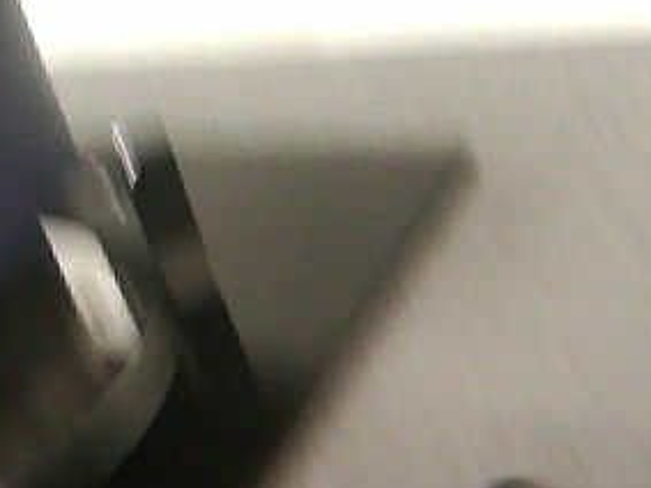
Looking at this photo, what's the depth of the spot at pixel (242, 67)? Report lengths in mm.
604 mm
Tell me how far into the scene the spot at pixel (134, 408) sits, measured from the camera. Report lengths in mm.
375 mm
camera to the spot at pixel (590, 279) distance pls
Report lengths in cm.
39.2 cm
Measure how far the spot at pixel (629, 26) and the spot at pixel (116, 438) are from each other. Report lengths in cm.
29.8 cm
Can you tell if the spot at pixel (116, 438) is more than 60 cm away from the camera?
No
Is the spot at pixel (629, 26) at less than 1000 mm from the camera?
Yes
